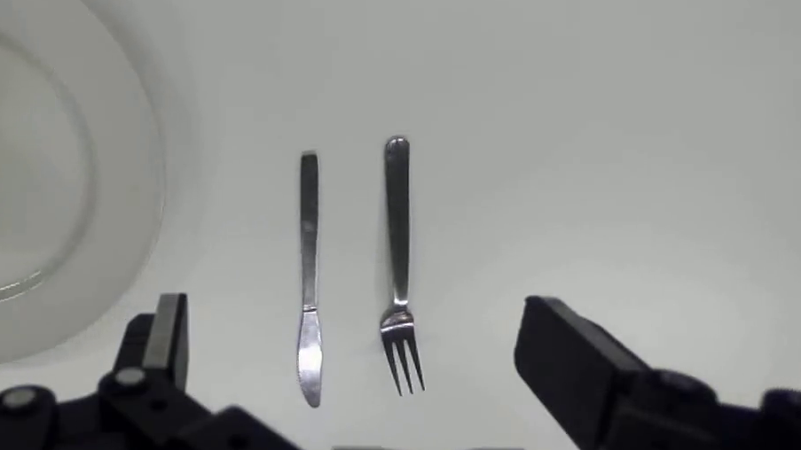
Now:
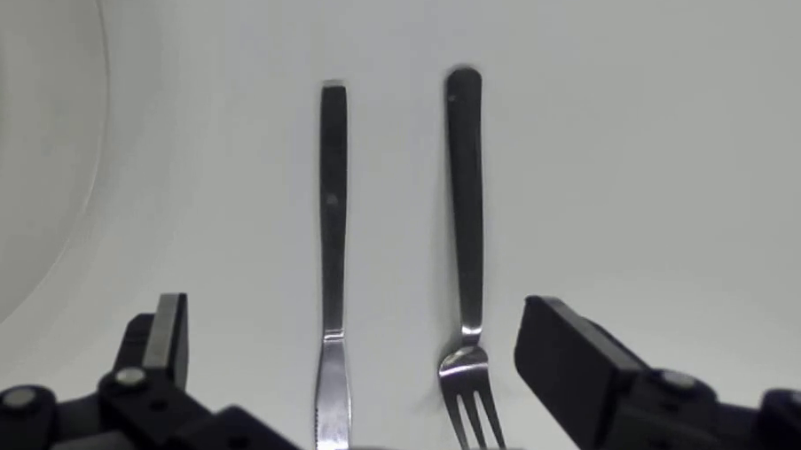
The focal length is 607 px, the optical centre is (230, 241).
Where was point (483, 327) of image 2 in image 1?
[409, 299]
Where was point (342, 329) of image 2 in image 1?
[315, 306]
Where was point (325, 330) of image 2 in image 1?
[303, 308]
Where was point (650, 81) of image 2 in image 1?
[525, 141]
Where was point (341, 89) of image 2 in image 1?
[313, 156]
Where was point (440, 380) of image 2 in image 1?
[381, 334]
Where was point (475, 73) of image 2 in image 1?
[405, 141]
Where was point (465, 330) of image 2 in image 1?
[396, 302]
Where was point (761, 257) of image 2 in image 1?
[603, 248]
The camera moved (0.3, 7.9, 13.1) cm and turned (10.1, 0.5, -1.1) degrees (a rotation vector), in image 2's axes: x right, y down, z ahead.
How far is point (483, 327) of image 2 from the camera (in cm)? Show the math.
Same point in image 1: (409, 299)
Lens distortion: small
Without the rotation = (409, 299) rotated by (-10.1, -0.5, 1.1) degrees = (407, 413)
Disparity in y = 413 - 327 = 86 px
Pixels from centre = 413 - 241 = 172 px
Depth = (focal length · move down - pixels from centre · move ahead) / disparity = (607 · 7.9 - 172 · 13.1) / 86 = (4795.3 - 2253.2) / 86 = 2542.1 / 86 = 29.6 cm
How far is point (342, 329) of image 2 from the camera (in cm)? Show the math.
Same point in image 1: (315, 306)
Lens distortion: small
Without the rotation = (315, 306) rotated by (-10.1, -0.5, 1.1) degrees = (310, 419)
Disparity in y = 419 - 329 = 90 px
Pixels from centre = 419 - 241 = 178 px
Depth = (focal length · move down - pixels from centre · move ahead) / disparity = (607 · 7.9 - 178 · 13.1) / 90 = (4795.3 - 2331.8) / 90 = 2463.5 / 90 = 27.4 cm
